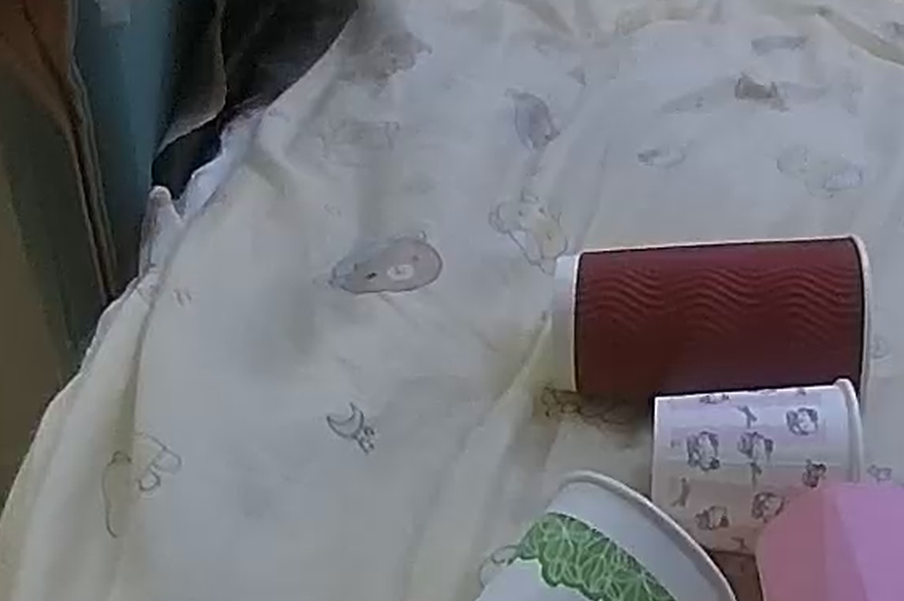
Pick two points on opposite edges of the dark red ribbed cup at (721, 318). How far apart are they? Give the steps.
Physical size ≈ 12.8 cm
Edge pixels: (553, 328), (868, 311)
Size in the image = sqrt((868 - 553)^2 + (328 - 311)^2) = 315 px
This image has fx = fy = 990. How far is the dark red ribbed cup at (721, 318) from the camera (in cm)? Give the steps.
Distance = focal length * physical size / size in the image = 990 * 12.8 / 315 = 40.2 cm
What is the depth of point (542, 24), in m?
0.724
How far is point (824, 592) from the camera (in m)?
0.302
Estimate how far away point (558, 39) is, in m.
0.706
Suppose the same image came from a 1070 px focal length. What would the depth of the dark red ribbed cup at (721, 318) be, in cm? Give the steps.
Distance = focal length * physical size / size in the image = 1070 * 12.8 / 315 = 43.5 cm
